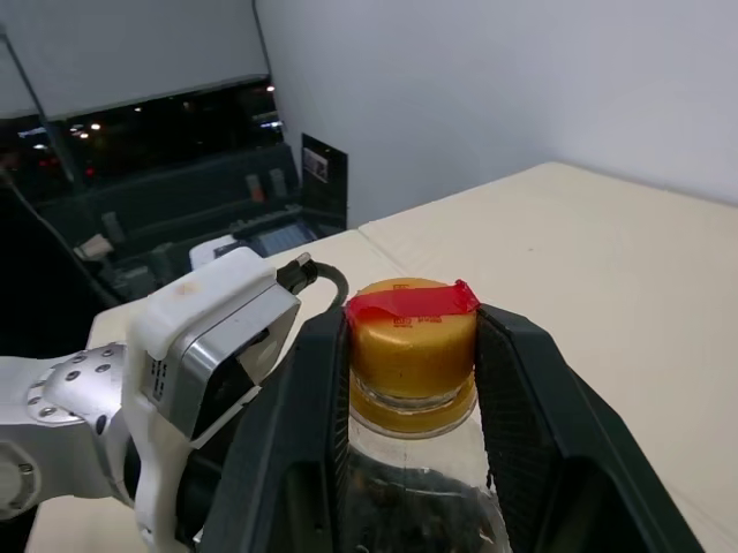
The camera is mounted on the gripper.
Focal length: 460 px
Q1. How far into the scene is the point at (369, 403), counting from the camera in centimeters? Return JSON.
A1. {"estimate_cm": 9.5}

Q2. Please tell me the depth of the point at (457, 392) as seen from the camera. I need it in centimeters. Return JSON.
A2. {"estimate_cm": 9.4}

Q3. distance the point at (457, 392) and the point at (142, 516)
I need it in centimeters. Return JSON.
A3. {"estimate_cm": 12.5}

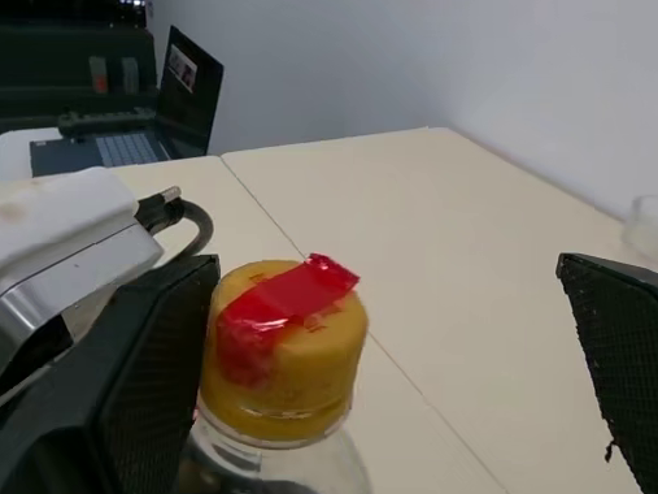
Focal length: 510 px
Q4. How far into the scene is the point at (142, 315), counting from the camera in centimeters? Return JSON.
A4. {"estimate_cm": 7.0}

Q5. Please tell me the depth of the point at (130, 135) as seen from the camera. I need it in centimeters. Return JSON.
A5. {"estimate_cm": 90.9}

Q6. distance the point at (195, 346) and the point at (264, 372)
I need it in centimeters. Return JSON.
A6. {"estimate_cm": 1.2}

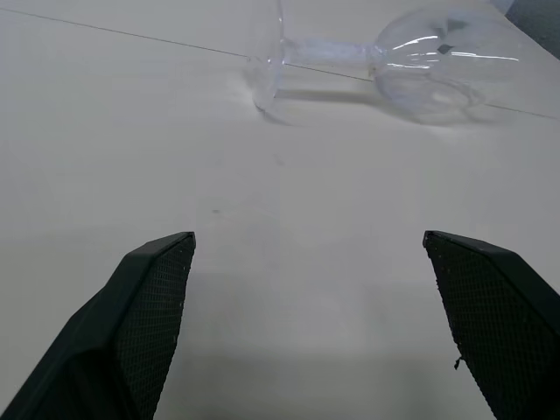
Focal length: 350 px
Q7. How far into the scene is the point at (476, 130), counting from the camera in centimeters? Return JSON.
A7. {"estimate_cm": 26.0}

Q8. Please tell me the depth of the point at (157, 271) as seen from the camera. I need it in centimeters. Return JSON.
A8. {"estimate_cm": 7.4}

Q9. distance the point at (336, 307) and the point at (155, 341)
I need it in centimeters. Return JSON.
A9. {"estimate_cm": 7.1}

